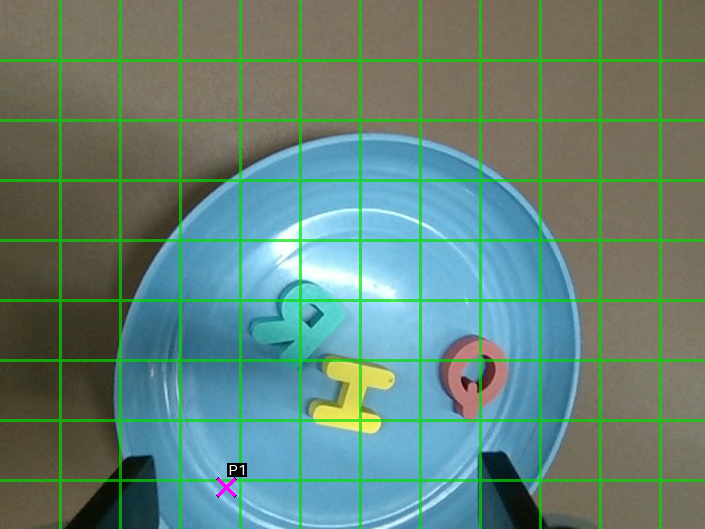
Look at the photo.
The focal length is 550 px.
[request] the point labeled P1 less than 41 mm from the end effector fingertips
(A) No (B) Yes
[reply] (A)
